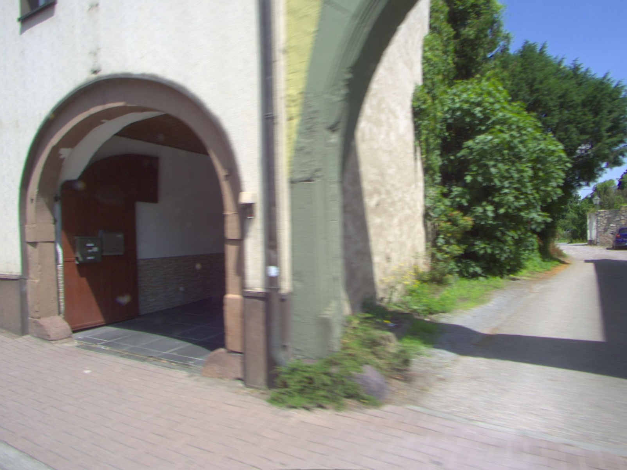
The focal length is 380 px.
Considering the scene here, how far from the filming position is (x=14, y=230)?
5803 mm

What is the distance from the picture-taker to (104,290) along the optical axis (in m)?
6.46

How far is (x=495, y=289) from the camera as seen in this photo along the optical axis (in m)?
8.25

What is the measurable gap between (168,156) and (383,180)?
455cm

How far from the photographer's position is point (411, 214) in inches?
298

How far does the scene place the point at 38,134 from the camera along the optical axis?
5392 mm

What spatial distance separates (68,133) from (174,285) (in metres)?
3.58

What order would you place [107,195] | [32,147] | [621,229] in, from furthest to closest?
[621,229] → [107,195] → [32,147]

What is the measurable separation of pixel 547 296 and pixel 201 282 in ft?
23.7

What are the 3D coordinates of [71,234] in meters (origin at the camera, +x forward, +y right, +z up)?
(6.03, -3.78, 0.01)

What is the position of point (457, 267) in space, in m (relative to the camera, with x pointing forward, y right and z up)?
(9.40, 3.54, -0.77)

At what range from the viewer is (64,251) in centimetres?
593

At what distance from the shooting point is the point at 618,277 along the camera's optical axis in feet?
33.7

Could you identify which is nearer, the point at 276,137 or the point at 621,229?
the point at 276,137

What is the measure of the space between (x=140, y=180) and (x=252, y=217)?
4584 millimetres

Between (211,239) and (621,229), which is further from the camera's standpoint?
(621,229)

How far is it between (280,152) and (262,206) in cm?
50

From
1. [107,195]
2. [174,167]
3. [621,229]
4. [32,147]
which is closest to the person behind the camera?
[32,147]

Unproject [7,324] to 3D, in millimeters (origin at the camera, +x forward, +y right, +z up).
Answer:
(5834, -4626, -1310)

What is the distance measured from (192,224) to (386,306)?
15.5ft

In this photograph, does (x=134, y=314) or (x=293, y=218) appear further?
(x=134, y=314)

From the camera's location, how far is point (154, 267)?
7534 mm

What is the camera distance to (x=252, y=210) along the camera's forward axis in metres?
3.55
